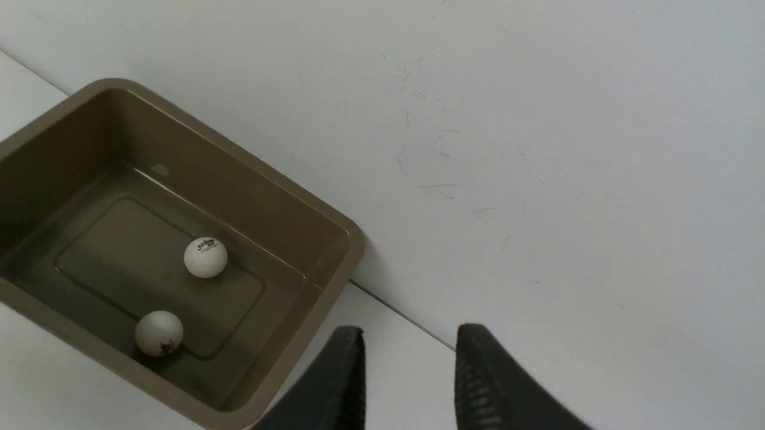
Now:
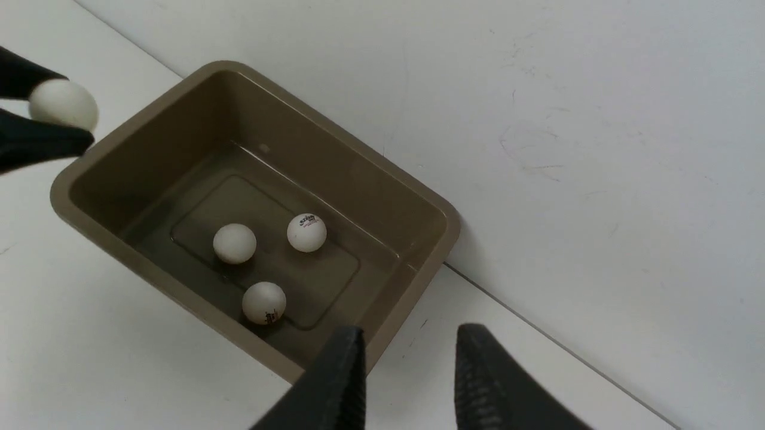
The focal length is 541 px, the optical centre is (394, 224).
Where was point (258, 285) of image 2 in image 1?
[152, 315]
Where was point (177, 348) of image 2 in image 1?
[62, 386]
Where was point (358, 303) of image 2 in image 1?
[263, 326]
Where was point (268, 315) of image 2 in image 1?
[163, 346]
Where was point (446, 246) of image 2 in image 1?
[351, 264]
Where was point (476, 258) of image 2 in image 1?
[381, 275]
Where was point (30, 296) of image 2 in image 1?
out of view
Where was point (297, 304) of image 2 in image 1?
[196, 332]
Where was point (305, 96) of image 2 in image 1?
[201, 116]
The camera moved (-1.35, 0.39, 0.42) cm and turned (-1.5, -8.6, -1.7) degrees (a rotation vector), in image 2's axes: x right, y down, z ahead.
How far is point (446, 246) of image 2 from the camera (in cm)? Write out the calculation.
Match in image 1: (351, 264)
Lens distortion: small
With the camera's turn undone = (351, 264) rotated by (1.5, 8.6, 1.7) degrees = (431, 250)
Parallax in x = 431 − 446 = -15 px
Pixels from centre = 431 − 394 = 37 px
Depth = (focal length × move right − pixels from centre × move ahead) / parallax = (541 × (-1.35) − 37 × 0.42) / (-15) = (-730.35 − 15.54) / (-15) = -745.89 / (-15) = 49.7 cm
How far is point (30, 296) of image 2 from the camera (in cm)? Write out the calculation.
Match in image 1: out of view, so can't triangulate
Estimated depth ≈ 48.4 cm
